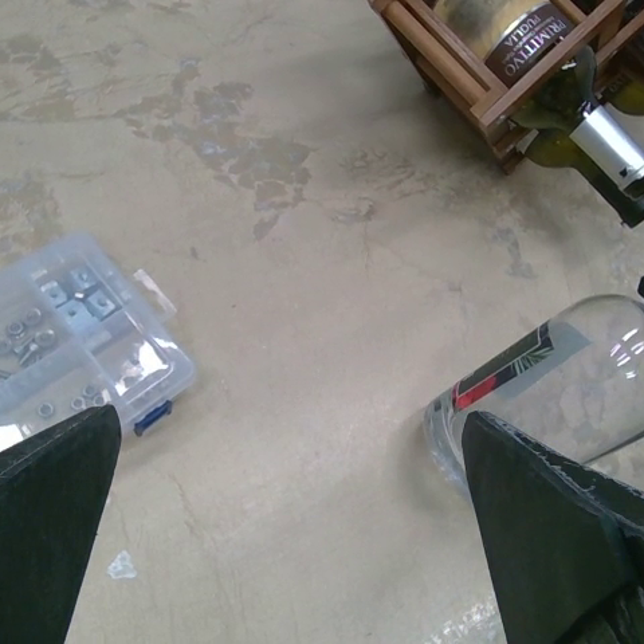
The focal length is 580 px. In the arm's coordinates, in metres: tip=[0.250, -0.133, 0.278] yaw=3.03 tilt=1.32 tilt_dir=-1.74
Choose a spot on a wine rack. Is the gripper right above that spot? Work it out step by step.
Wine rack: pixel (459, 79)
Going straight down, the gripper lands at: (207, 541)
Error right in the picture ≈ 0.130 m
Error up in the picture ≈ 0.281 m
Picture right, in the arm's axes = (cos(yaw), sin(yaw)) = (cos(3.03), sin(3.03)) = (-0.994, 0.111)
Picture up, in the arm's axes = (-sin(yaw), cos(yaw)) = (-0.111, -0.994)
Move = error right × picture right + error up × picture up = 0.130 × (-0.994, 0.111) + 0.281 × (-0.111, -0.994) = (-0.160, -0.265) m
Target = tip + move = (0.250, -0.133) + (-0.160, -0.265) = (0.090, -0.398) m
Distance to move = √((-0.160)² + (-0.265)²) = 0.310 m
Lined up (within 0.02 m)? 0.310 ≥ 0.02, so no
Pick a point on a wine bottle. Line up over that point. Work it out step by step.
Wine bottle: pixel (510, 30)
Going straight down, the gripper lands at: (207, 541)
Error right in the picture ≈ 0.166 m
Error up in the picture ≈ 0.323 m
Picture right, in the arm's axes = (cos(yaw), sin(yaw)) = (cos(3.03), sin(3.03)) = (-0.994, 0.111)
Picture up, in the arm's axes = (-sin(yaw), cos(yaw)) = (-0.111, -0.994)
Move = error right × picture right + error up × picture up = 0.166 × (-0.994, 0.111) + 0.323 × (-0.111, -0.994) = (-0.201, -0.303) m
Target = tip + move = (0.250, -0.133) + (-0.201, -0.303) = (0.049, -0.436) m
Distance to move = √((-0.201)² + (-0.303)²) = 0.364 m
Lined up before moving (within 0.02 m)? 0.364 ≥ 0.02, so no
